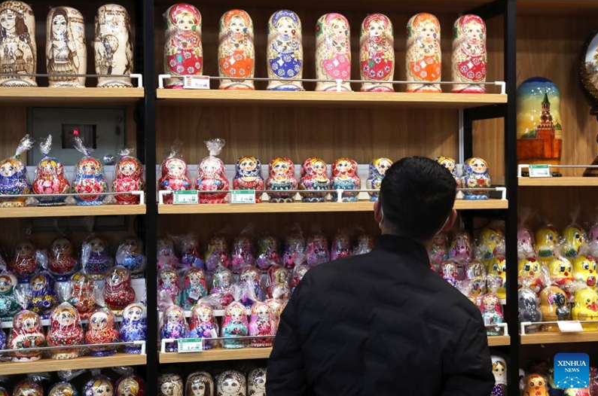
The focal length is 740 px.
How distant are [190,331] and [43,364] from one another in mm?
445

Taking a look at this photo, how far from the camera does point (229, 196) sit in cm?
236

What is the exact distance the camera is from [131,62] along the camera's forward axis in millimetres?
2391

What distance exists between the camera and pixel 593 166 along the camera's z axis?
8.77 feet

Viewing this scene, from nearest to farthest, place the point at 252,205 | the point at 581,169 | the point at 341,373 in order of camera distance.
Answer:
the point at 341,373 → the point at 252,205 → the point at 581,169

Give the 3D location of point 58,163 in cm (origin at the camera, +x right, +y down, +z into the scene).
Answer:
(-76, -11, 235)

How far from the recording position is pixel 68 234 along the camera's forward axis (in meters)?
2.62

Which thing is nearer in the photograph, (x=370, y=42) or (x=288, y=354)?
(x=288, y=354)

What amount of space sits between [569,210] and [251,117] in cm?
138

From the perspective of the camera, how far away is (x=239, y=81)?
7.89 feet

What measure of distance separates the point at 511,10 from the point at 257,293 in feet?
4.29

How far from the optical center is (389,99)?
2449 millimetres

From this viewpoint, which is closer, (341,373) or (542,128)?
(341,373)

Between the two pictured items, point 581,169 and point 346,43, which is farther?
point 581,169

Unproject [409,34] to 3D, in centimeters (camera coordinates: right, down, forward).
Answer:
(38, -57, 258)

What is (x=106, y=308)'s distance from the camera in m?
2.35

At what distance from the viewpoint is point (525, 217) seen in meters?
2.92

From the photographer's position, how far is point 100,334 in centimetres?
227

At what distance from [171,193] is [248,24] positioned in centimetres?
61

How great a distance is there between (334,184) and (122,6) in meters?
0.94

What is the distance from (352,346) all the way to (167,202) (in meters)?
1.17

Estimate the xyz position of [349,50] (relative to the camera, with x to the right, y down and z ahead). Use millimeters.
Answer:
(172, -501, 2521)

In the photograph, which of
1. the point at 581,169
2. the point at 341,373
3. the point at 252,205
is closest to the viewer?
the point at 341,373
